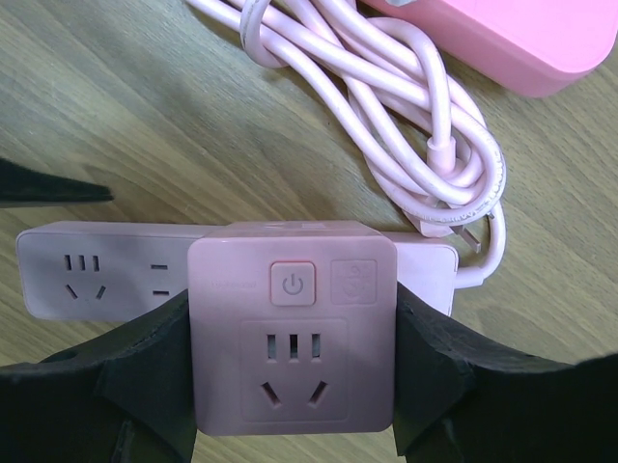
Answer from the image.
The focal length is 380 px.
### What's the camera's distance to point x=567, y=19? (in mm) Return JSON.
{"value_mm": 129}

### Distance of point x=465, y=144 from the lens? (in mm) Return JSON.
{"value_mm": 161}

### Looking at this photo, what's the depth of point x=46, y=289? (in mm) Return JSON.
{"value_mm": 176}

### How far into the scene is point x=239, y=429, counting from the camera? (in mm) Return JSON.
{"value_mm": 109}

